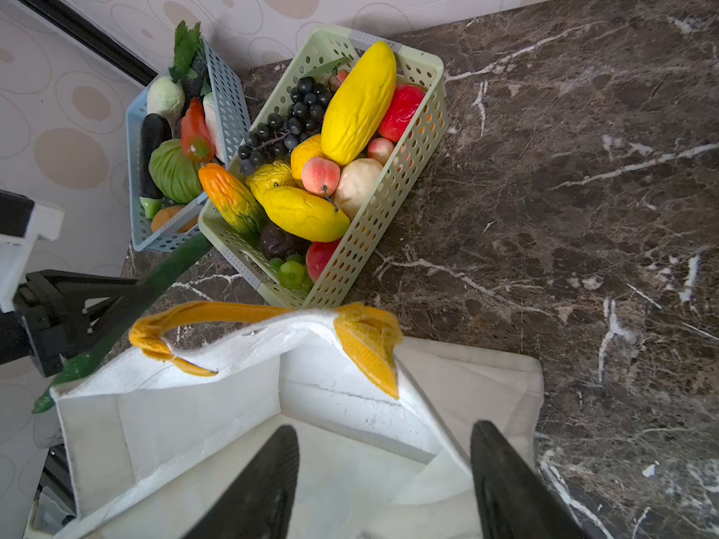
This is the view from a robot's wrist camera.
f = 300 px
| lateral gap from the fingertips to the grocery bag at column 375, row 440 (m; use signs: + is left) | +0.009 |
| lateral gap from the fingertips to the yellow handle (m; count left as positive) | +0.007 |
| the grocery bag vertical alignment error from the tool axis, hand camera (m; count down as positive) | +0.222 |
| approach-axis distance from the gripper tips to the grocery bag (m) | 0.155 |
